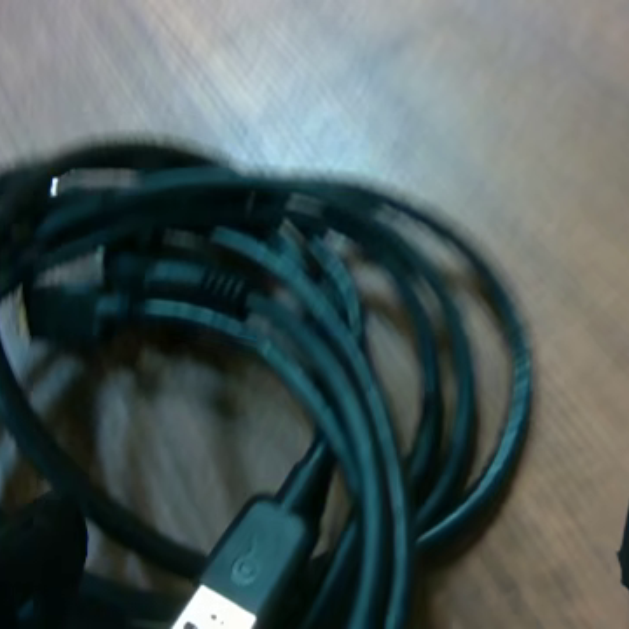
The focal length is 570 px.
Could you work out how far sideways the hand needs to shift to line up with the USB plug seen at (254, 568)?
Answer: I'd say 0.7 in left.
